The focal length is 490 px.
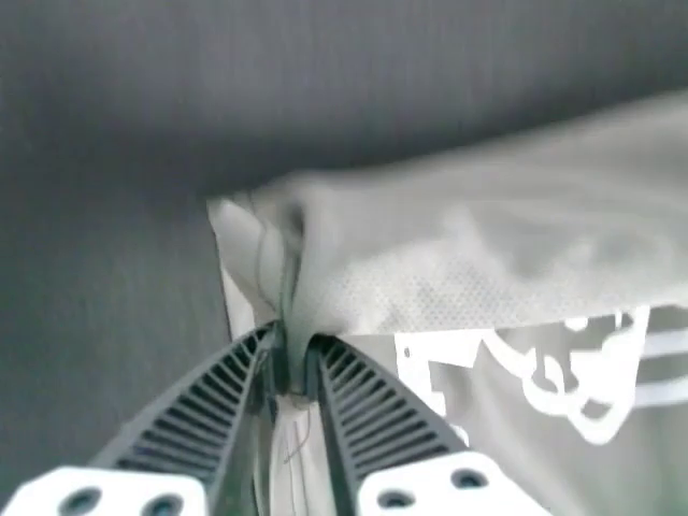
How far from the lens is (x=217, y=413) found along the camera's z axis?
0.091m

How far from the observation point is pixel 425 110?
0.187m

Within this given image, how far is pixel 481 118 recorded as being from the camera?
18.3cm

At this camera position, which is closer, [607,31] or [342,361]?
[342,361]

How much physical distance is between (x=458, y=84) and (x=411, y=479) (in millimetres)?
151

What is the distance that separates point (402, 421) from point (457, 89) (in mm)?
136

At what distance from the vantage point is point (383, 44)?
190 millimetres

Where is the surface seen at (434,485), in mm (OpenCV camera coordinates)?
(15, 35, 74)

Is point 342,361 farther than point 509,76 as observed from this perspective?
No

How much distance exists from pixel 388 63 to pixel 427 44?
1.6cm

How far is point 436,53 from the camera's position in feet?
0.610

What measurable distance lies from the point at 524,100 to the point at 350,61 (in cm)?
6.7

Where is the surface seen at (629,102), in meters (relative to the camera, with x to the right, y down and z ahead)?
(0.103, -0.052, 0.170)

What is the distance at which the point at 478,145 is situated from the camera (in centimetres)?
18.3

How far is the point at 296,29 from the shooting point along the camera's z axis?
0.644 feet

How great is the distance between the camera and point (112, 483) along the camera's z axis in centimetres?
7.2
